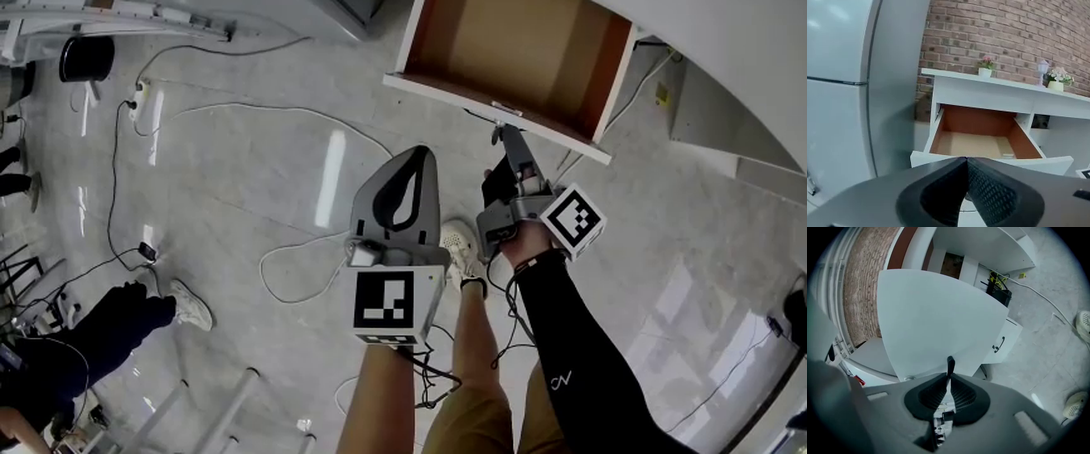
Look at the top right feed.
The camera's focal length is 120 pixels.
sensor-to-brick wall seen at (1036,11) distance = 63.2 centimetres.
point (868,58) depth from viewpoint = 32.1 centimetres.
depth at point (954,52) = 81.0 centimetres.
more distant of point (887,110) / point (1022,47) = Point (1022,47).
point (883,14) range from camera = 30.6 centimetres.
real distance point (883,14) to the brick wall seen at (1036,11) = 110.7 centimetres.
